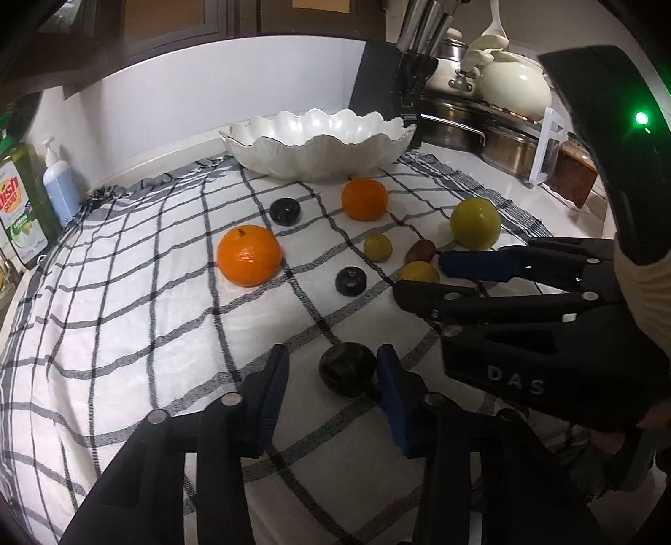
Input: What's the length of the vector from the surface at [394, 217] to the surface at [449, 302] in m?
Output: 0.163
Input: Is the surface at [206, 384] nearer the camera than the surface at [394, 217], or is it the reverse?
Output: surface at [206, 384]
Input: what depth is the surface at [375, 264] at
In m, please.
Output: 0.197
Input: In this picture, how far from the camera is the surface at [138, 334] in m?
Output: 0.143
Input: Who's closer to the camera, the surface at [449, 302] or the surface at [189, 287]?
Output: surface at [449, 302]
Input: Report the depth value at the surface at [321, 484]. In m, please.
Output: 0.087
